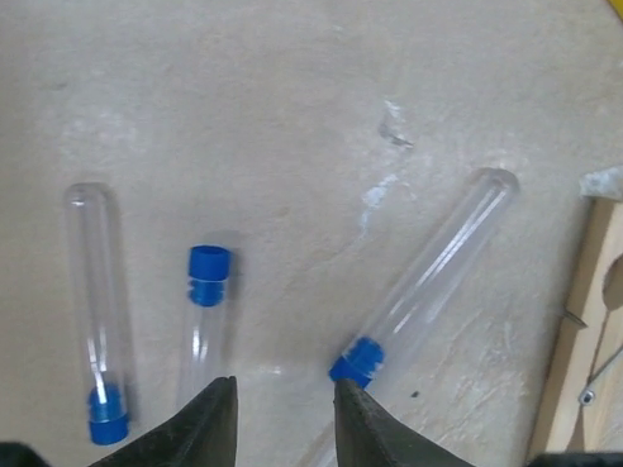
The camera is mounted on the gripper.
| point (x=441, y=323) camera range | 18.2 cm |
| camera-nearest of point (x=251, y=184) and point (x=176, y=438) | Point (x=176, y=438) |
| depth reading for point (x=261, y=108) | 16.9 cm |
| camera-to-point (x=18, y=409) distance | 18.2 cm |
